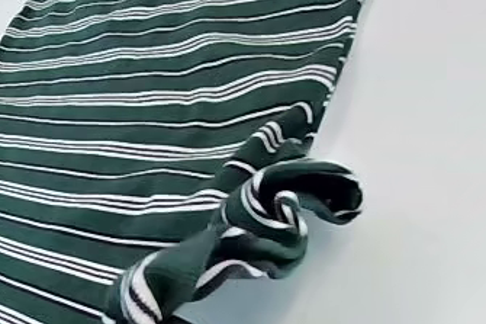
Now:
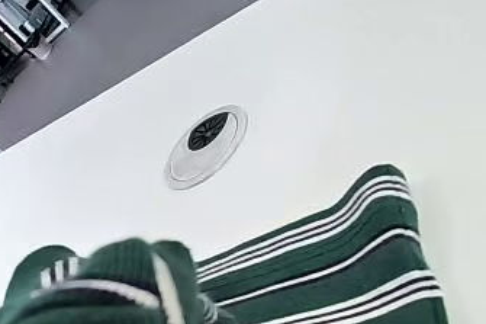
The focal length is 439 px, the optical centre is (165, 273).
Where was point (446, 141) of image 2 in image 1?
out of view
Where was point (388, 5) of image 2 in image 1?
out of view
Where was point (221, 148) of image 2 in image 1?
out of view
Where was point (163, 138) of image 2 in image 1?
out of view
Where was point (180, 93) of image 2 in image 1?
out of view
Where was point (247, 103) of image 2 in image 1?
out of view
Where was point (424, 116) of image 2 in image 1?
out of view
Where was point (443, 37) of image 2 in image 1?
out of view
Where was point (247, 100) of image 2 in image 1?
out of view
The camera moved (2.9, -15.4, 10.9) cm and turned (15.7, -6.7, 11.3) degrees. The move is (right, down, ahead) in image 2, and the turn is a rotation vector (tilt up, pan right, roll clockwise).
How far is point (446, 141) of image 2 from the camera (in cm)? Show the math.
Match in image 1: out of view, so can't triangulate
Depth: about 21.1 cm
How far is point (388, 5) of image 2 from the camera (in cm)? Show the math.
Match in image 1: out of view, so can't triangulate
Depth: about 29.5 cm
